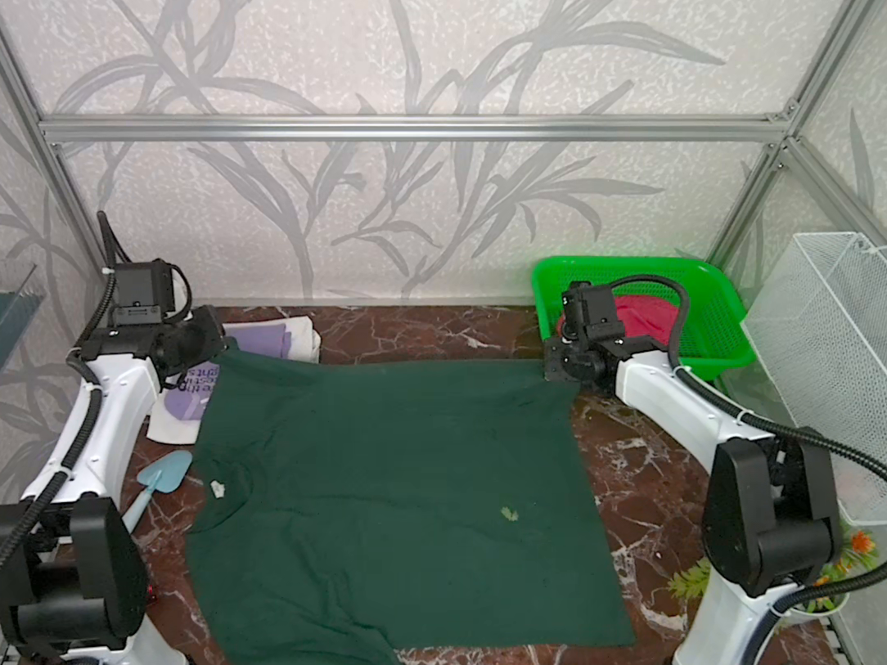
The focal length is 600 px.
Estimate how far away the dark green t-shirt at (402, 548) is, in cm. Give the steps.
Edges: (202, 602), (601, 495)
Physical size ≈ 63.0 cm
Apparent size = √((601 − 202)² + (602 − 495)²) = 413 px
Depth = focal length × physical size / apparent size = 600 × 63.0 / 413 = 91.5 cm
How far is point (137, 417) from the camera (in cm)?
57.9
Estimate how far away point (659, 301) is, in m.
1.215
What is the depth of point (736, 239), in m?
1.128
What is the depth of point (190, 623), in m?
0.842
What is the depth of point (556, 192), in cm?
109.7
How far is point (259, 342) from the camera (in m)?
1.112
